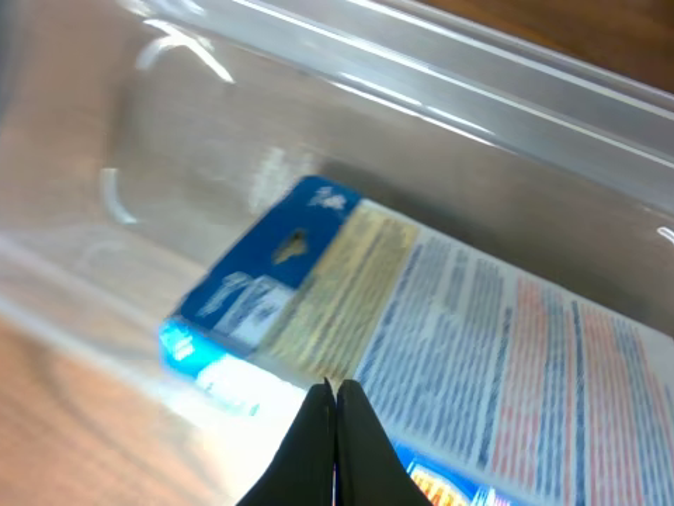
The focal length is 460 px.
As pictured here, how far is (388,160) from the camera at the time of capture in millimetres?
215

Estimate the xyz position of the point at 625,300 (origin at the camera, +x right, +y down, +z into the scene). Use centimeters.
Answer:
(12.9, 2.1, 20.3)

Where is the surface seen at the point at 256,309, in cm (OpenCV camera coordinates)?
(-2.5, 1.8, 14.4)

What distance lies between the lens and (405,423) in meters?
0.127

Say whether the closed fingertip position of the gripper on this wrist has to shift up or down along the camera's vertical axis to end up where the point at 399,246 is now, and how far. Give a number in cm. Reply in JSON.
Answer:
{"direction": "up", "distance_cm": 3.7}

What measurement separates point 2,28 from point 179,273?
0.167 metres

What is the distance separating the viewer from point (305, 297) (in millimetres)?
151

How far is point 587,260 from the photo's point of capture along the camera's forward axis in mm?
204

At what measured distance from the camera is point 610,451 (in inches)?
5.35

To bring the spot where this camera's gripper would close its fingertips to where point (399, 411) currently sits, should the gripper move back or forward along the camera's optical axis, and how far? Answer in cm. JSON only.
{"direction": "forward", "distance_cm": 3.4}

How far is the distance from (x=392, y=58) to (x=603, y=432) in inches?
6.69

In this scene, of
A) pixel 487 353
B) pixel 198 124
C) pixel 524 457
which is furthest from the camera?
pixel 198 124

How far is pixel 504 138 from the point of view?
204mm

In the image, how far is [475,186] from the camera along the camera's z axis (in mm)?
209

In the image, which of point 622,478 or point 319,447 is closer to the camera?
point 319,447

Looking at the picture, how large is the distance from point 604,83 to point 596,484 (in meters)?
0.158

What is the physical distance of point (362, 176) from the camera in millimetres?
218

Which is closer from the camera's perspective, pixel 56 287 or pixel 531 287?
pixel 531 287

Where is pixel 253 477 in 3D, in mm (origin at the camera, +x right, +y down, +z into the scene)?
(-46, 123, 250)

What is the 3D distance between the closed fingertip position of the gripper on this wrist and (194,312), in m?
0.063

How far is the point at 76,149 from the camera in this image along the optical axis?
24.7 cm

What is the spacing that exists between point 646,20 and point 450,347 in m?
0.162

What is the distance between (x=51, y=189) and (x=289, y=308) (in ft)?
0.615

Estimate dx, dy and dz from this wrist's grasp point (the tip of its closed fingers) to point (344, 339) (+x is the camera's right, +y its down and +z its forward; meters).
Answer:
(0.003, -0.007, 0.048)

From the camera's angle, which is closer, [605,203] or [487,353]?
[487,353]

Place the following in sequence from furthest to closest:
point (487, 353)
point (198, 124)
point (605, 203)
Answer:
1. point (198, 124)
2. point (605, 203)
3. point (487, 353)

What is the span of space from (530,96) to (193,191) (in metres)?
0.168
